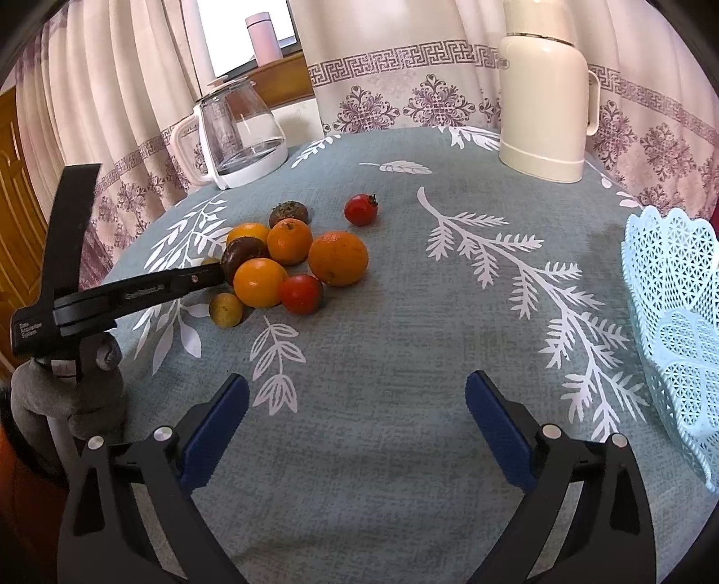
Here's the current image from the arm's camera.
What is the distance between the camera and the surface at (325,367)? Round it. About 15 centimetres.
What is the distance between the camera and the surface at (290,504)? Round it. About 10 centimetres.
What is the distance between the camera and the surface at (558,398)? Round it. About 11 centimetres.
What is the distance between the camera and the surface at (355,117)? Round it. About 49 centimetres.
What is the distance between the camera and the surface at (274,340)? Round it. About 17 centimetres.
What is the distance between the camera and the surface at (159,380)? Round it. About 17 centimetres.
